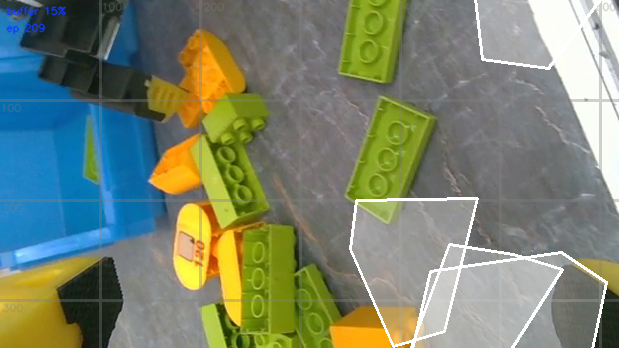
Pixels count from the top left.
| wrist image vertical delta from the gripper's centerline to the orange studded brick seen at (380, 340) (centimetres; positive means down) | +13.2 |
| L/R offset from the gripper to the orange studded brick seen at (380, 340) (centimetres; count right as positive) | +2.2 |
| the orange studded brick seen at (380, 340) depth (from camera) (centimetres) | 22.8 |
